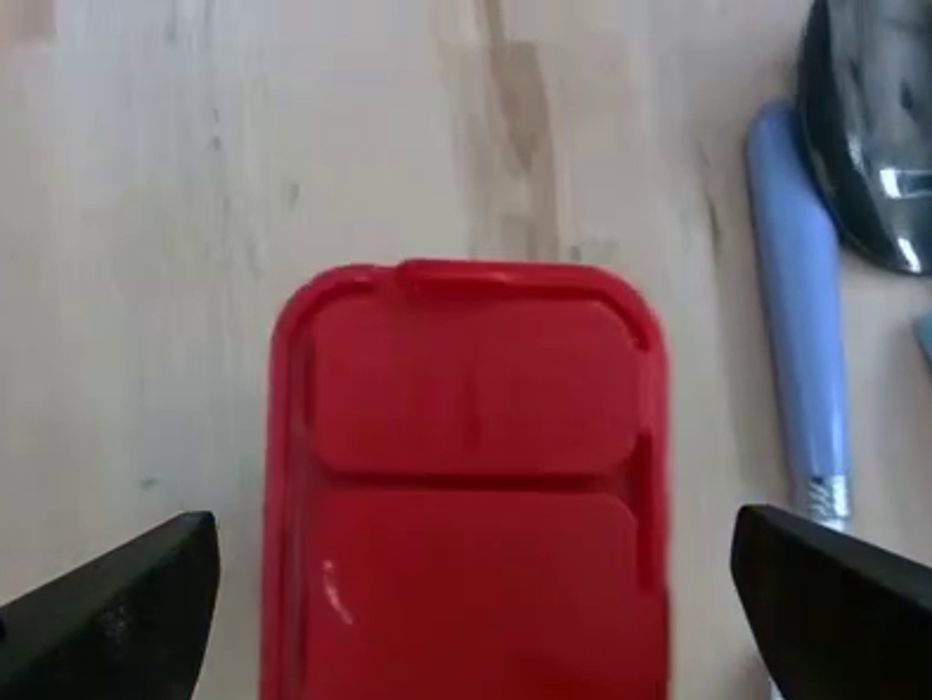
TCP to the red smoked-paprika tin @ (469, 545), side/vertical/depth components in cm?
Left by 0.5 cm; up by 1.2 cm; back by 2.0 cm.
